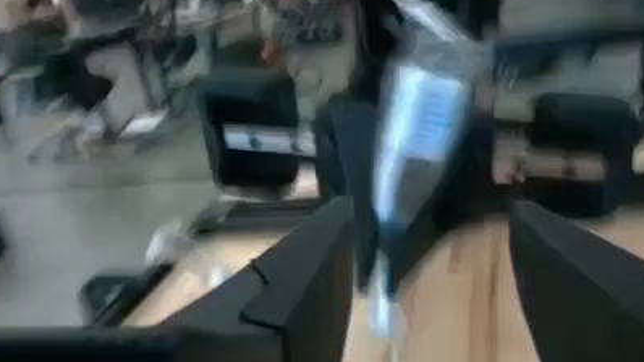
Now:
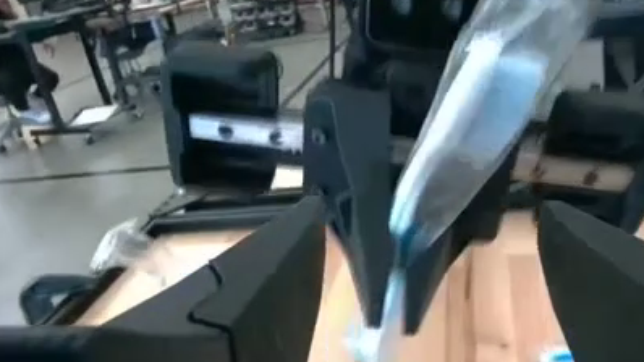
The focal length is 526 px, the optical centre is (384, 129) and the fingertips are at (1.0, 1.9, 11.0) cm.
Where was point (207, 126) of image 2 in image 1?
[239, 138]
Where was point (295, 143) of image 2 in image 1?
[311, 149]
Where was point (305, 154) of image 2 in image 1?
[318, 159]
